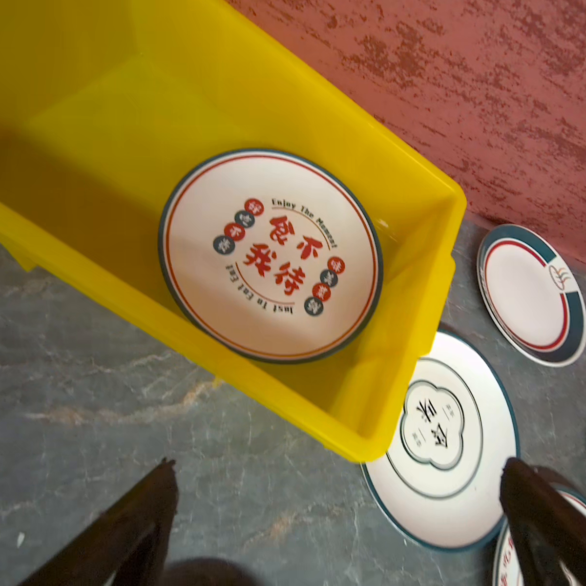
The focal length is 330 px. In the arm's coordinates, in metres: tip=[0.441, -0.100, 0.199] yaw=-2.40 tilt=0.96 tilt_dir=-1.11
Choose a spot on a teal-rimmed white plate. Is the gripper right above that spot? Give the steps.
Teal-rimmed white plate: pixel (435, 477)
Where the gripper would land: (243, 467)
Error right in the picture ≈ 0.170 m
Error up in the picture ≈ -0.010 m
Picture right, in the arm's axes = (cos(yaw), sin(yaw)) = (cos(-2.40), sin(-2.40)) = (-0.737, -0.675)
Picture up, in the arm's axes = (-sin(yaw), cos(yaw)) = (0.675, -0.737)
Move = error right × picture right + error up × picture up = 0.170 × (-0.737, -0.675) + (-0.010) × (0.675, -0.737) = (-0.132, -0.107) m
Goal = tip + move = (0.441, -0.100) + (-0.132, -0.107) = (0.309, -0.207) m
Length of the move = √((-0.132)² + (-0.107)²) = 0.170 m
Lined up (within 0.02 m)? 0.170 ≥ 0.02, so no
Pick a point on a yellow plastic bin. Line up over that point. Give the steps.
Yellow plastic bin: pixel (51, 111)
Where the gripper would land: (243, 467)
Error right in the picture ≈ -0.195 m
Error up in the picture ≈ 0.261 m
Picture right, in the arm's axes = (cos(yaw), sin(yaw)) = (cos(-2.40), sin(-2.40)) = (-0.737, -0.675)
Picture up, in the arm's axes = (-sin(yaw), cos(yaw)) = (0.675, -0.737)
Move = error right × picture right + error up × picture up = -0.195 × (-0.737, -0.675) + 0.261 × (0.675, -0.737) = (0.320, -0.061) m
Goal = tip + move = (0.441, -0.100) + (0.320, -0.061) = (0.761, -0.161) m
Length of the move = √(0.320² + (-0.061)²) = 0.326 m
Lined up already (within 0.02 m)? 0.326 ≥ 0.02, so no
